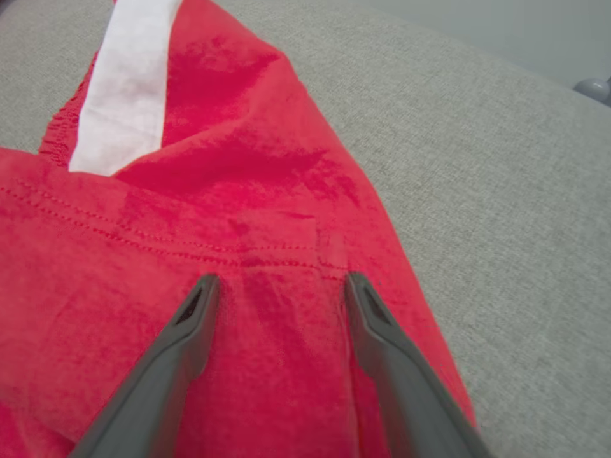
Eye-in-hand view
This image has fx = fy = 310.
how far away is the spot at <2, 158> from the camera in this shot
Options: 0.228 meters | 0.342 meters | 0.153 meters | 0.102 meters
0.102 meters
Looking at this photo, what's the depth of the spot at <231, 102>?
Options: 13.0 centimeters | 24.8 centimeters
13.0 centimeters
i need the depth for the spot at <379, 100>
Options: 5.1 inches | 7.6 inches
7.6 inches
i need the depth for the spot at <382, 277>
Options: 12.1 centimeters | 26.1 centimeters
12.1 centimeters
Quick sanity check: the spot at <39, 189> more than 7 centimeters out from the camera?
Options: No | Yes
Yes
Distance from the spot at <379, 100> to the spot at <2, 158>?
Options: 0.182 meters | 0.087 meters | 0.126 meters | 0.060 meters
0.182 meters
